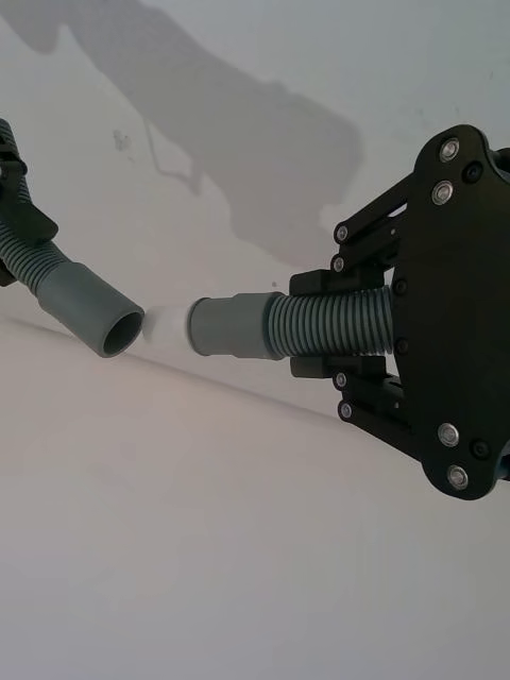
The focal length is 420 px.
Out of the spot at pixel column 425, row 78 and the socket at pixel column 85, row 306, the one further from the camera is the spot at pixel column 425, row 78.
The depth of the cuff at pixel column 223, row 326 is 15 cm.
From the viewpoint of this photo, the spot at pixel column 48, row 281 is 17 cm away.
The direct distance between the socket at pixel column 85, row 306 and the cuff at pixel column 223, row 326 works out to 6 cm.
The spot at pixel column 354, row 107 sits 24 cm from the camera.
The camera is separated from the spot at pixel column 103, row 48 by 30 cm.
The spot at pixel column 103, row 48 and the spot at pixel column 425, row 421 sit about 34 cm from each other.
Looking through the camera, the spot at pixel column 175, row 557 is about 35 cm away.
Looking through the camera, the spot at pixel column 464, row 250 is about 9 cm away.
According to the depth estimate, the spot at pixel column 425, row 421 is 9 cm from the camera.
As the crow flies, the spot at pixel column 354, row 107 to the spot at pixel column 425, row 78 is 4 cm.
